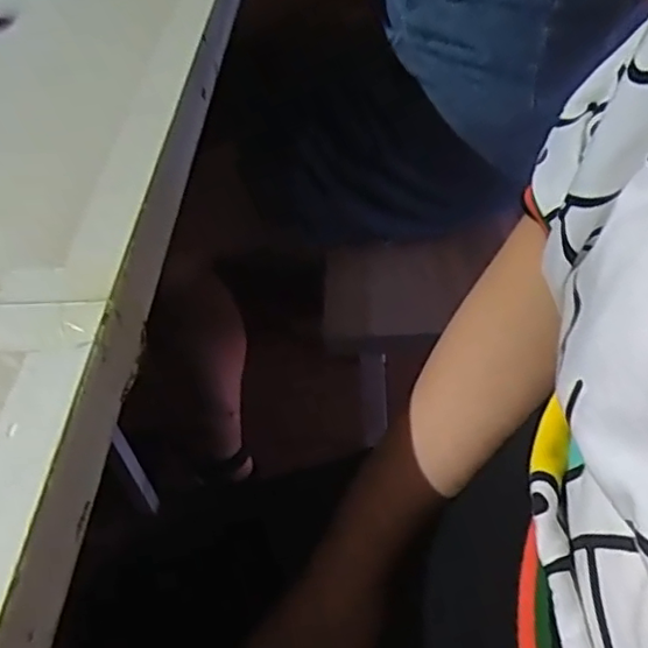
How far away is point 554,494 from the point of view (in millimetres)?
238

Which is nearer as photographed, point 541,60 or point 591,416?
point 591,416

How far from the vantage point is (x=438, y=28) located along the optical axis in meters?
0.597

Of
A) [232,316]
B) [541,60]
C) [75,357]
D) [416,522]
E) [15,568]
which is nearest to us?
[15,568]

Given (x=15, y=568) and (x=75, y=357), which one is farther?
(x=75, y=357)

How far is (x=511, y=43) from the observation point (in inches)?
23.26

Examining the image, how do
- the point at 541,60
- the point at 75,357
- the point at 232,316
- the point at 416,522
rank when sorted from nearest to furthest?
the point at 75,357 → the point at 416,522 → the point at 541,60 → the point at 232,316

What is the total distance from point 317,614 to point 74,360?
0.172 m

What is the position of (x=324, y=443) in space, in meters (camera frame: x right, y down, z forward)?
(0.001, 0.184, 1.058)

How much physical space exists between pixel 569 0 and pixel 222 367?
0.551 m

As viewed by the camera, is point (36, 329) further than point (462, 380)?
No

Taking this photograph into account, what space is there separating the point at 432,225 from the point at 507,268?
1.134 feet

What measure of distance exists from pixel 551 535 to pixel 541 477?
2.3cm

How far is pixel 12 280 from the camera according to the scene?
27.3cm

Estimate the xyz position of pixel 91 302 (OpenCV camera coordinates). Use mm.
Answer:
(-88, -8, 263)

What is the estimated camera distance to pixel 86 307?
0.260 meters

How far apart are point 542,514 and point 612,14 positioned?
54.3 cm

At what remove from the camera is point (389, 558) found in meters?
0.332

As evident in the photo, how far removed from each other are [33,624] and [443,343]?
24.4 centimetres

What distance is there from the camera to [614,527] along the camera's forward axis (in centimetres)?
20.7

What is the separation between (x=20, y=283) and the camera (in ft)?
0.889

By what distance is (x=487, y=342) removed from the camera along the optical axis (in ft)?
1.189

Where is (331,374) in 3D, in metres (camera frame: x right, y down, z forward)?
(0.012, 0.083, 1.123)
